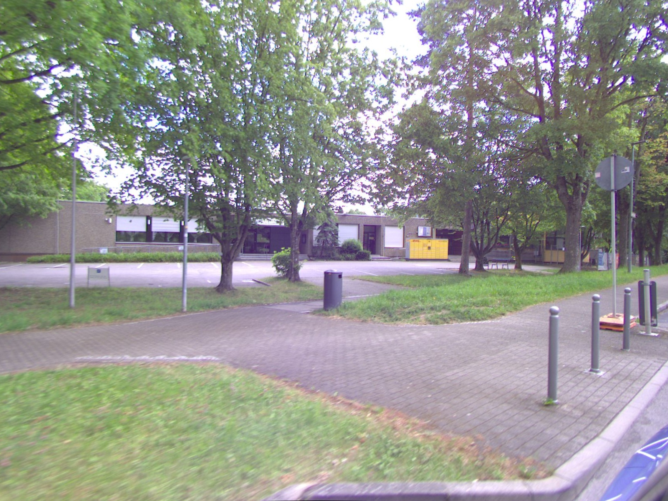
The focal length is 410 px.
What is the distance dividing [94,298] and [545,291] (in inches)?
513

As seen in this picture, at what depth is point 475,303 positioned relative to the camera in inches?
379

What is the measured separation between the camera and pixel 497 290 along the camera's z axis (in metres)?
10.6

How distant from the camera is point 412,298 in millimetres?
10094

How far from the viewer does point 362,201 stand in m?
18.3

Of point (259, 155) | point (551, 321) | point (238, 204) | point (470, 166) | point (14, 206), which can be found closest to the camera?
point (551, 321)

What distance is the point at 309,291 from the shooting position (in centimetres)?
1573

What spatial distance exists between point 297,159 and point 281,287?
17.6 feet

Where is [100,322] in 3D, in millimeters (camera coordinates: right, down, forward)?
(-5088, 1522, 8862)

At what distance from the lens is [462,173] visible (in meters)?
22.3

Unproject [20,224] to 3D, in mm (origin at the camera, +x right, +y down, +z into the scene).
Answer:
(-22953, -1839, 29425)

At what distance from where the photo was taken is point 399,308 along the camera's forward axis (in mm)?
9509

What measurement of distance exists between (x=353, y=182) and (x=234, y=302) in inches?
394

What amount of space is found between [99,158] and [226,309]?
979cm

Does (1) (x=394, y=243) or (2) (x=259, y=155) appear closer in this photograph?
(2) (x=259, y=155)

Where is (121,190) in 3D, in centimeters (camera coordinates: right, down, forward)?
(-667, -181, 1272)

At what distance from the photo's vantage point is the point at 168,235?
33679mm

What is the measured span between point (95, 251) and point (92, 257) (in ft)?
1.72

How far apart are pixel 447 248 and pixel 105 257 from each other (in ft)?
99.1

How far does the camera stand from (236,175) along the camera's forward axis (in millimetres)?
13371

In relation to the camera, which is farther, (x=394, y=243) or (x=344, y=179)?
(x=394, y=243)

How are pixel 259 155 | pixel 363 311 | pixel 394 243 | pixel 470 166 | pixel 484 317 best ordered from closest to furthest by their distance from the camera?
1. pixel 484 317
2. pixel 363 311
3. pixel 259 155
4. pixel 470 166
5. pixel 394 243

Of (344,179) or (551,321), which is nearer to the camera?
(551,321)
